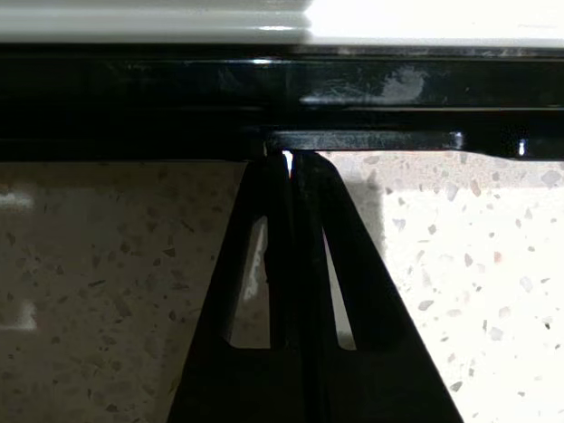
Operator: Compute the depth of point (8, 349) in camera coordinates. [cm] Leave out the unit.
Robot: 16.2
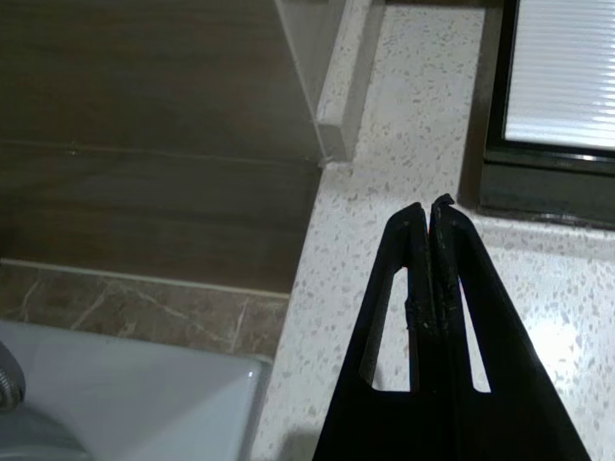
Operator: Compute the depth of point (519, 290) in camera coordinates. [cm] Leave out the unit.
Robot: 29.5
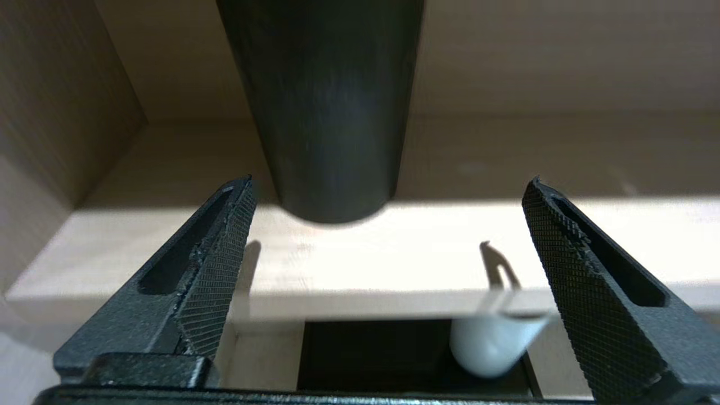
Operator: Compute the depth of point (469, 250) in camera coordinates. [cm] Leave out the unit.
Robot: 16.4
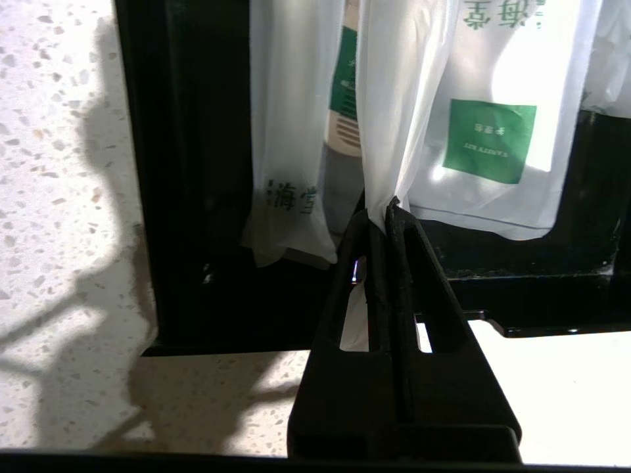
Operator: Compute the depth of point (91, 424) in camera coordinates. [cm] Leave out the unit.
Robot: 21.5
